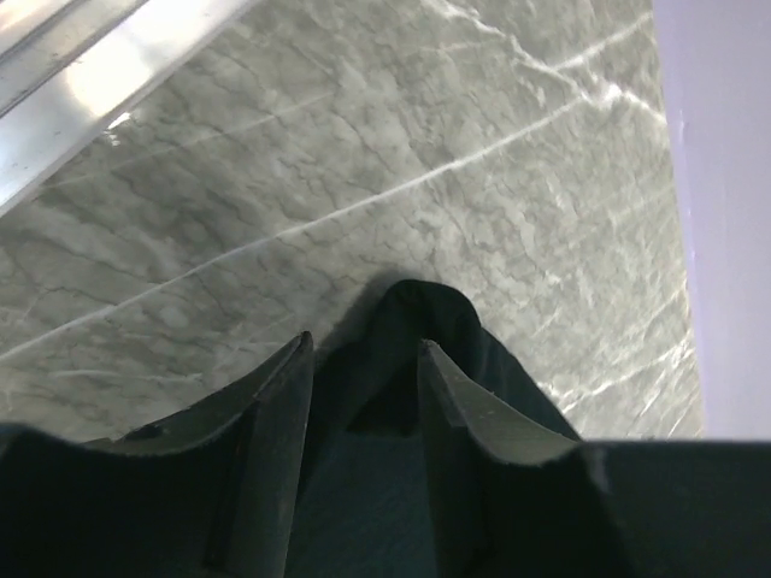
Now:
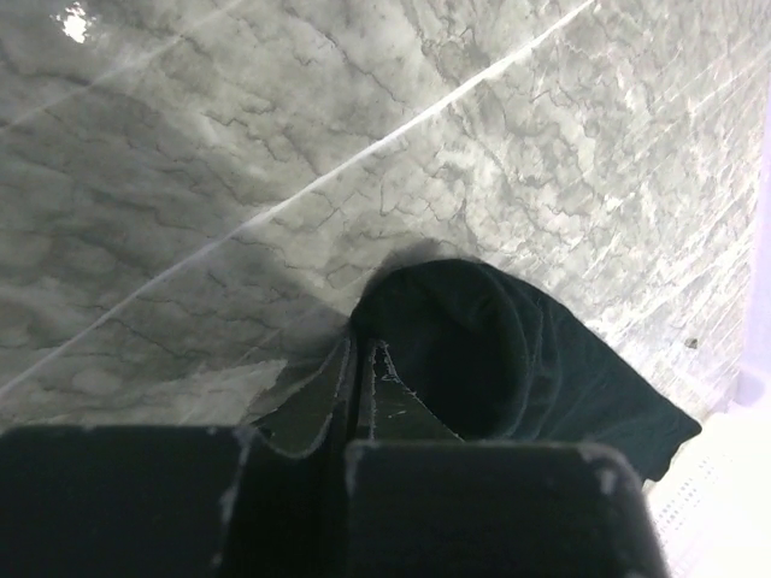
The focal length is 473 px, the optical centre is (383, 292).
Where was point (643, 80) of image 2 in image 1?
[569, 189]
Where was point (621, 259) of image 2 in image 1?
[565, 331]
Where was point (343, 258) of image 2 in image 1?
[345, 271]
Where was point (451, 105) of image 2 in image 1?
[426, 181]
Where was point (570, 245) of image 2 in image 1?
[518, 305]
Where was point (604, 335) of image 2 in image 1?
[556, 400]
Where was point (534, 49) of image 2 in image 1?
[484, 155]
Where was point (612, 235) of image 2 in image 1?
[555, 306]
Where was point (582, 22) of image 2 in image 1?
[518, 144]
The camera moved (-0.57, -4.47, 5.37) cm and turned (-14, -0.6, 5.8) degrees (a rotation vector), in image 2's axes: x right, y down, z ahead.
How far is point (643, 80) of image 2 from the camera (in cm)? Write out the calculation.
In image 1: (569, 189)
Lens distortion: small
Corrected for the turn = (569, 189) rotated by (14, 0.6, -5.8) degrees = (574, 36)
Shift in x = 574 - 643 = -69 px
Pixels from centre = 574 - 383 = 191 px
Depth = (focal length · move right - pixels from centre · move ahead) / shift = (473 · (-0.57) - 191 · 5.37) / (-69) = (-269.61 - 1025.67) / (-69) = -1295.28 / (-69) = 18.8 cm
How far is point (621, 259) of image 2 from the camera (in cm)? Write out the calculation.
In image 1: (565, 331)
Lens distortion: small
Corrected for the turn = (565, 331) rotated by (14, 0.6, -5.8) degrees = (571, 195)
Shift in y = 195 - 259 = -64 px
Pixels from centre = 195 - 292 = -97 px
Depth = (focal length · move down - pixels from centre · move ahead) / shift = (473 · (-4.47) - (-97) · 5.37) / (-64) = (-2114.31 - (-520.89)) / (-64) = -1593.42 / (-64) = 24.9 cm
